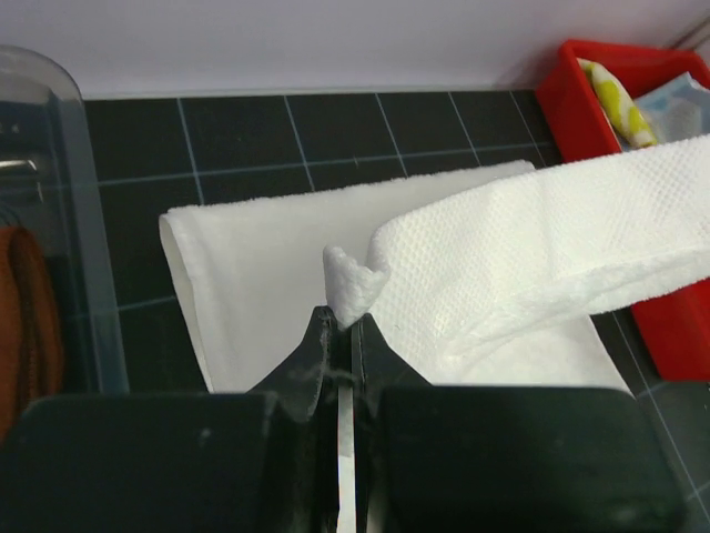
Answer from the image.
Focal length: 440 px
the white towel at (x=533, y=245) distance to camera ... 23 centimeters
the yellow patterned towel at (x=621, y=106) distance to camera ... 52 centimeters
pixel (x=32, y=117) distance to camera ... 30 centimeters
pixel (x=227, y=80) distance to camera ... 42 centimeters
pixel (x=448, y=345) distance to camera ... 21 centimeters
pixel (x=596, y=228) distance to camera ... 25 centimeters
